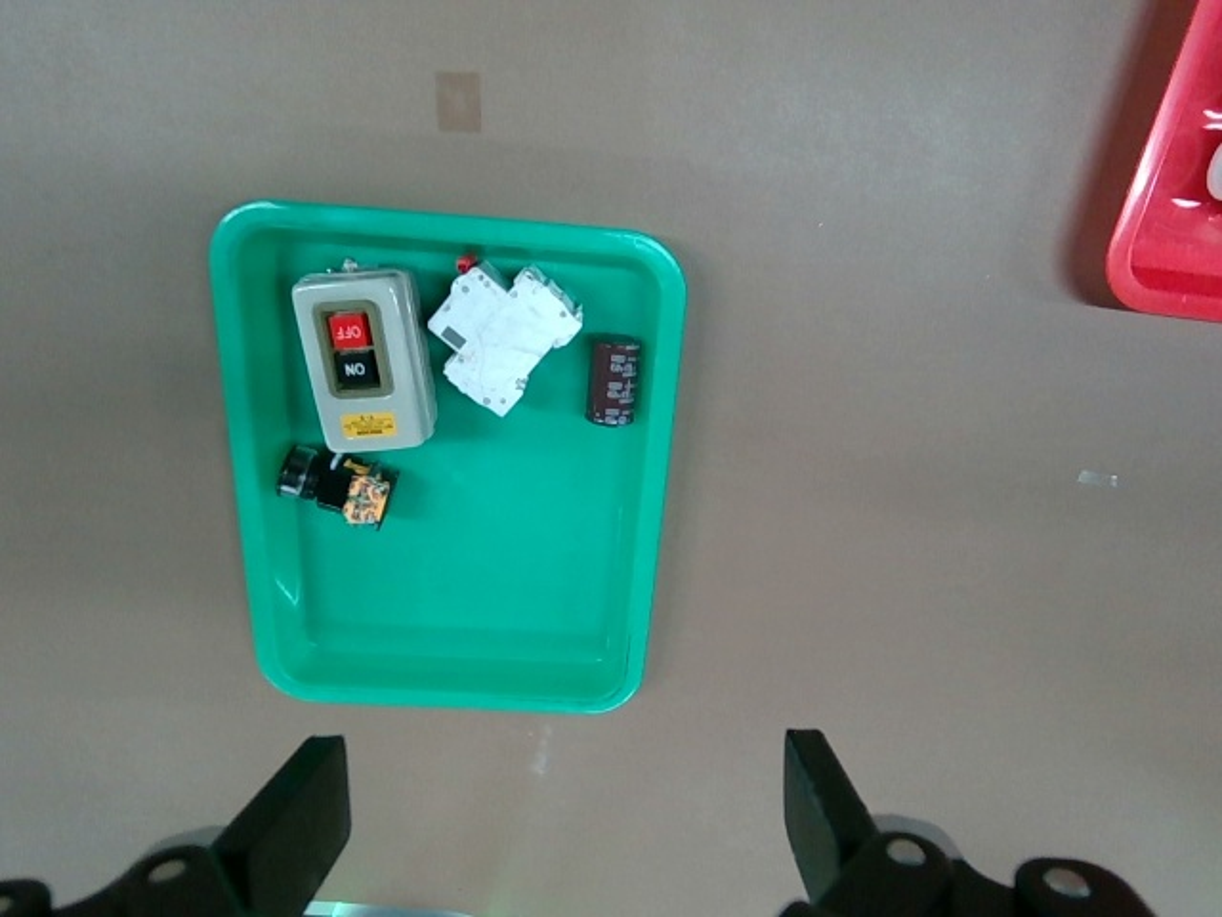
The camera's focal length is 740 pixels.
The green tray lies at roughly 52.2 cm from the camera.
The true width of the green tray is 26.5 cm.
